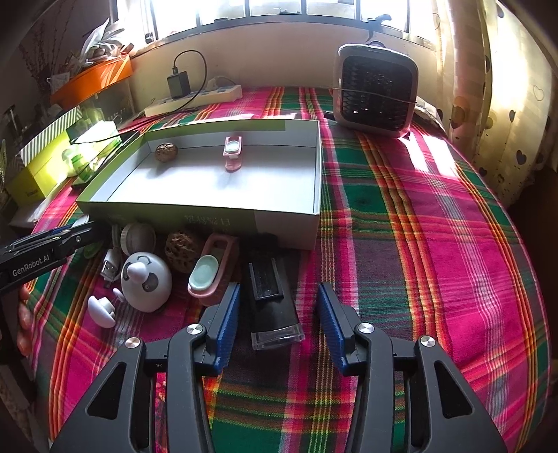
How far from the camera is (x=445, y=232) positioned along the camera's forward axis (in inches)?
5.95

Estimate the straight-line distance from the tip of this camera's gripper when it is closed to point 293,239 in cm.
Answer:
3.5

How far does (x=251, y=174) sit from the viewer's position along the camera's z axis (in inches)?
8.07

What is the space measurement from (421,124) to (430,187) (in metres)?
0.253

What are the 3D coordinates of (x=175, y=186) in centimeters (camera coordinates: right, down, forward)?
(-10.6, -4.9, 20.2)

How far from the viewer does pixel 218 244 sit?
0.428 ft

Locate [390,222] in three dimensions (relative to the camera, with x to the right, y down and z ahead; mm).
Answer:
(94, -10, 161)

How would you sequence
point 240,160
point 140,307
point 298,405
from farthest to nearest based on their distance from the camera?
1. point 240,160
2. point 140,307
3. point 298,405

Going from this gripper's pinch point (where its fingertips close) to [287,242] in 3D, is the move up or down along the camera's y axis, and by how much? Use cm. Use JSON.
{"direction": "up", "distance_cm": 3.1}

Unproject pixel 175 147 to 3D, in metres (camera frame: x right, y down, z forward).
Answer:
(-0.127, -0.108, 0.231)

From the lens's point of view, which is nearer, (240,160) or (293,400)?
(293,400)

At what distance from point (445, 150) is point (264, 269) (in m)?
0.357

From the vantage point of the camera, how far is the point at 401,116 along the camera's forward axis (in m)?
0.221

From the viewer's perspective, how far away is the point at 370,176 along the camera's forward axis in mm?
201

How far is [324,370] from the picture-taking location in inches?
3.82

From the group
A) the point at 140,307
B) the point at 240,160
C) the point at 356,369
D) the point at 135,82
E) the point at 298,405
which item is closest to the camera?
the point at 356,369

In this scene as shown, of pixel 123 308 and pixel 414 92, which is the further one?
pixel 414 92

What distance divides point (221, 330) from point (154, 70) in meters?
0.710

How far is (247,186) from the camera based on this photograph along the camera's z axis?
0.193 meters

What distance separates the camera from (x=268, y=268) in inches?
4.75

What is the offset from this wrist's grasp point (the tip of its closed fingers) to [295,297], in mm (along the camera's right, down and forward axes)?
(10, 2, -2)

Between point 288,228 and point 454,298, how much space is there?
13.5cm

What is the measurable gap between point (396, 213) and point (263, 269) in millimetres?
128

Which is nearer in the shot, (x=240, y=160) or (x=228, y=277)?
(x=228, y=277)

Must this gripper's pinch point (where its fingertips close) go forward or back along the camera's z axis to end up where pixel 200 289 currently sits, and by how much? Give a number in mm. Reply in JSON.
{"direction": "back", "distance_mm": 20}

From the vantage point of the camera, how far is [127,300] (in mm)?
115

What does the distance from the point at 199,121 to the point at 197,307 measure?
0.334 meters
